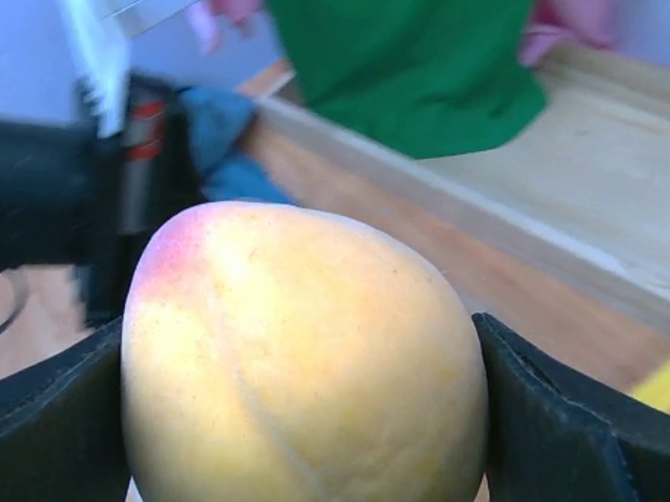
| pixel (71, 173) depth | 0.21 metres. |
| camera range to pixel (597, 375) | 0.45 metres. |
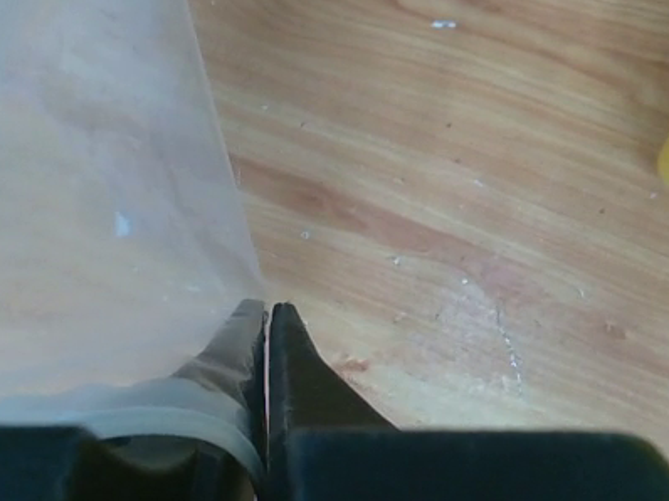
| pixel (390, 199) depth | 0.27 metres. |
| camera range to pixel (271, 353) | 0.11 metres. |
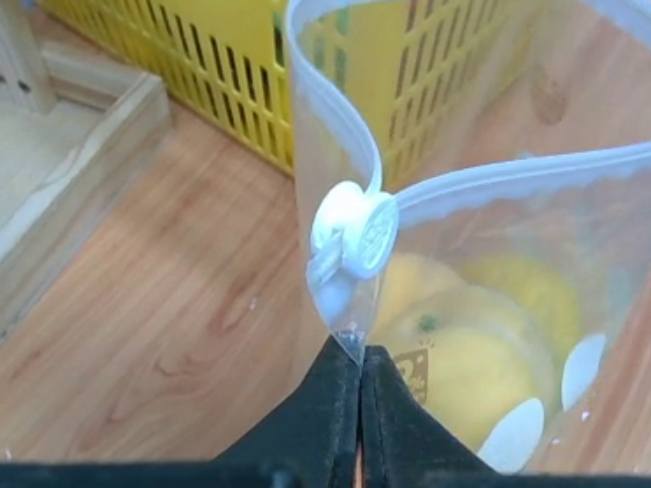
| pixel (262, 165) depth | 0.52 metres. |
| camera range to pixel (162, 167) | 0.52 metres. |
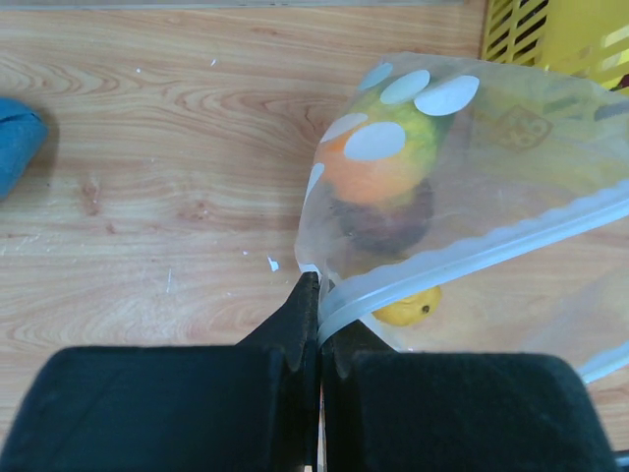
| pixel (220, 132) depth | 0.35 metres. |
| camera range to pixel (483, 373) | 0.03 metres. |
